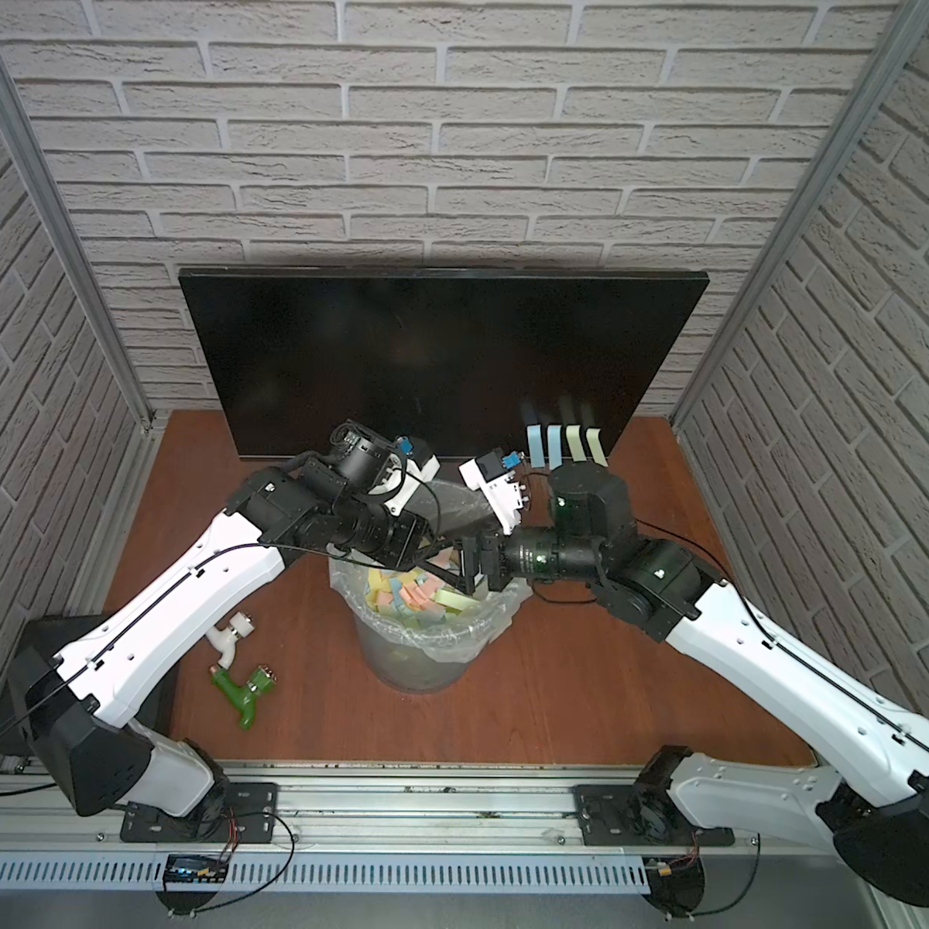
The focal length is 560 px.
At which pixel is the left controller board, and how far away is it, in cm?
(178, 868), 73.4 cm
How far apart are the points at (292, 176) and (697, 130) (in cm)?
60.8
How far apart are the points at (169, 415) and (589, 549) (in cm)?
98.8
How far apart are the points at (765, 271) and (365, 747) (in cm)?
102.0
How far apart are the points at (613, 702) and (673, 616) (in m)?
0.450
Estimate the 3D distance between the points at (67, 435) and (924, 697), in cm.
129.9
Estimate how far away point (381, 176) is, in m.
0.871
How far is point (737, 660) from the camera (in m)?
0.462
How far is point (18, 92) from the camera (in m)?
0.785
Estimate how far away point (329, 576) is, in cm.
68.4
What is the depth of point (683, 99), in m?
0.792
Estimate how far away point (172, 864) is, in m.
0.729
